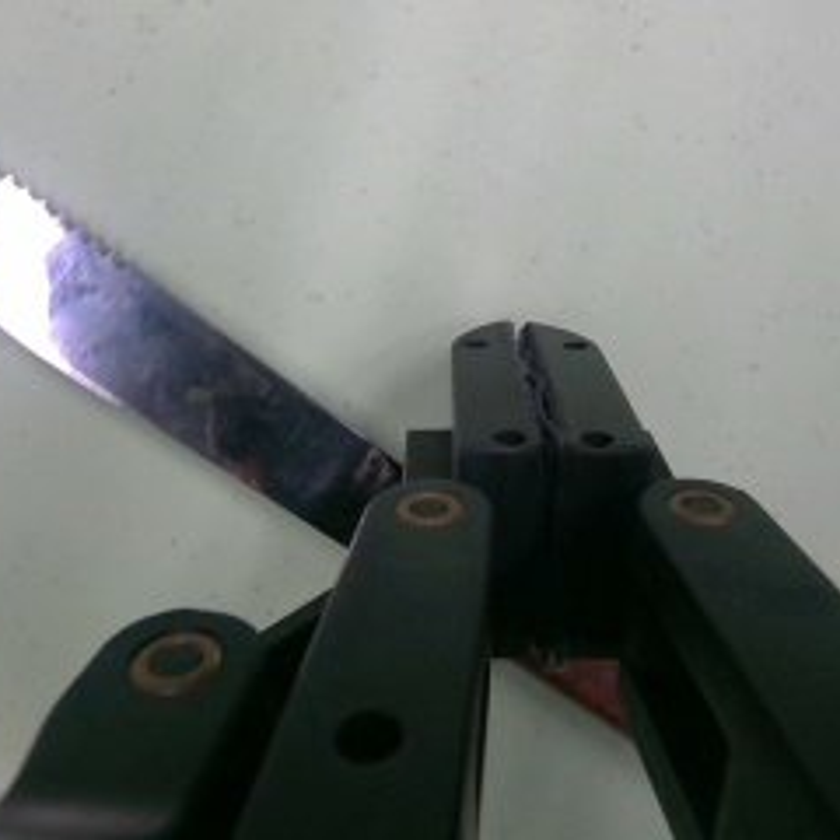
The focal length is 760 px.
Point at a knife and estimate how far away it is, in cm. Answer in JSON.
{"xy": [75, 330], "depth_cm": 9.7}
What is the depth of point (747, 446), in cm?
11.8
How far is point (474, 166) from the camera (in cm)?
10.7
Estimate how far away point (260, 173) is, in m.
0.101
